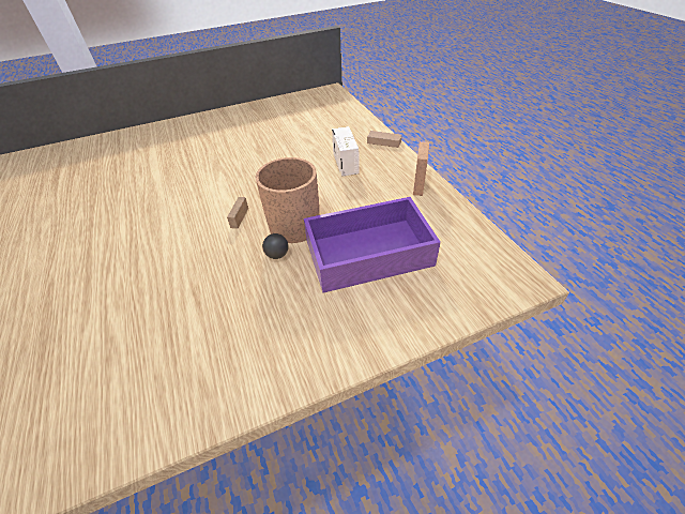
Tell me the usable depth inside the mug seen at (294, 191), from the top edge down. 10 centimetres
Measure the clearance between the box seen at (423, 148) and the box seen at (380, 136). 11 centimetres
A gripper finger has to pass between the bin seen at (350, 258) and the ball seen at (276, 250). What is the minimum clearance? 3 centimetres
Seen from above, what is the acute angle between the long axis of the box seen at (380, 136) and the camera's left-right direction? 19 deg
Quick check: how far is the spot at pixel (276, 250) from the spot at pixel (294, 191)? 9 centimetres
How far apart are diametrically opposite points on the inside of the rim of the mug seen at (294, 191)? 8 centimetres
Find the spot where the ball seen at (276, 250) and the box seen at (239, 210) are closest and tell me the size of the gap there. 8 centimetres
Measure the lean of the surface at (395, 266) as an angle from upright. 0 deg
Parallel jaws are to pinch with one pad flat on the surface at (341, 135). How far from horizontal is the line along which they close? 89 deg
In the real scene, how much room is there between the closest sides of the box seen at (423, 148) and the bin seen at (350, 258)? 7 centimetres
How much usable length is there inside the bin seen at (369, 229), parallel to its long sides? 16 centimetres
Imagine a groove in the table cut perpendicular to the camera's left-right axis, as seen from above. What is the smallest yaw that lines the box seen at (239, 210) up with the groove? 12 deg
